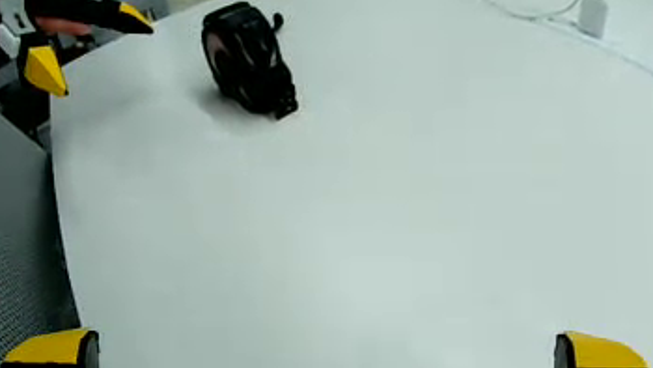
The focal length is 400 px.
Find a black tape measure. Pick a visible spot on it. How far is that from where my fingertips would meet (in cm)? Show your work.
Where the fingertips would meet: pixel (340, 321), depth ≈ 12.5 cm
Black tape measure: pixel (241, 49), depth ≈ 30.7 cm
Ahead = object depth - fingertip depth = 30.7 - 12.5 = 18.2 cm
Right of the fingertips ≈ -7.4 cm
Down from the fingertips ≈ -13.5 cm
Straight-line distance = √(ahead² + right² + down²) = √(18.2² + (-7.4)² + (-13.5)²) = 23.8 cm
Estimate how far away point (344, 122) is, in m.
0.310
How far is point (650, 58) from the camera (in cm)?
36.1
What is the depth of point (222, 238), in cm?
23.0
